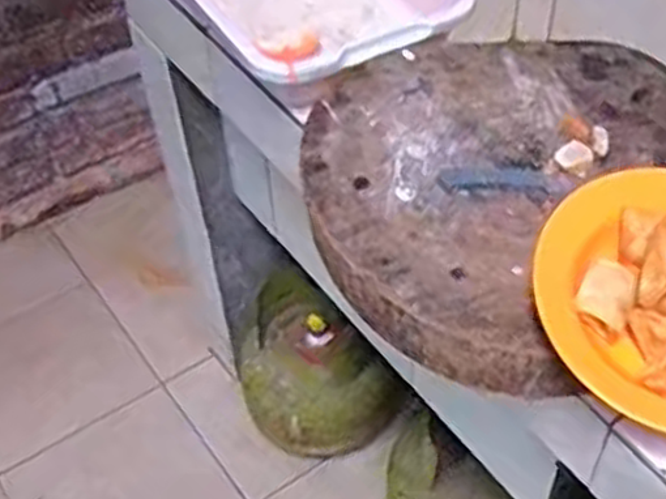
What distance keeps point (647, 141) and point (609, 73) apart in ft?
0.323

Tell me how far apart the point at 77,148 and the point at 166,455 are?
63.1cm

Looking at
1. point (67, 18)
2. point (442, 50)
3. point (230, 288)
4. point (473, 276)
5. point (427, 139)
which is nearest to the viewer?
point (473, 276)

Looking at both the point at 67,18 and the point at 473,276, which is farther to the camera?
the point at 67,18

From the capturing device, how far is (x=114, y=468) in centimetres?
149.1

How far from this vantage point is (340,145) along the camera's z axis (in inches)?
29.93

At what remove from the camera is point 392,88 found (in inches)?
31.74

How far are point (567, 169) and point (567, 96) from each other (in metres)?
0.101

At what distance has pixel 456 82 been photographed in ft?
2.682

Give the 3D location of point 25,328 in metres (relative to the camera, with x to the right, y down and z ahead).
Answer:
(-0.550, 0.145, 1.711)

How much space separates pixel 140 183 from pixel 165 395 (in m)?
0.483

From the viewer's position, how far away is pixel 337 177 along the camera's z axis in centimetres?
73.5

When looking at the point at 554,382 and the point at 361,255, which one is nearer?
the point at 554,382

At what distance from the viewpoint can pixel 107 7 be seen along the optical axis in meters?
1.671

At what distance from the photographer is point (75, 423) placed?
61.31 inches

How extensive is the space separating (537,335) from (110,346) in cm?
119.0

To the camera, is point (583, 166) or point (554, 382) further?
point (583, 166)

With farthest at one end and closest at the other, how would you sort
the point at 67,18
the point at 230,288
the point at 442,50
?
the point at 67,18
the point at 230,288
the point at 442,50

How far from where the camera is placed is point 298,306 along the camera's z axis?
138.0 cm

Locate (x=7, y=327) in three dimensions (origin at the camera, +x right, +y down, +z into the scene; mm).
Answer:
(-581, 143, 1708)

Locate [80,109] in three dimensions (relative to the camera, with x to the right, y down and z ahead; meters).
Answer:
(-0.452, -0.252, 1.725)

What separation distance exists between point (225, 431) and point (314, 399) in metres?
0.214

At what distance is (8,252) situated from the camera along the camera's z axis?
1.812m
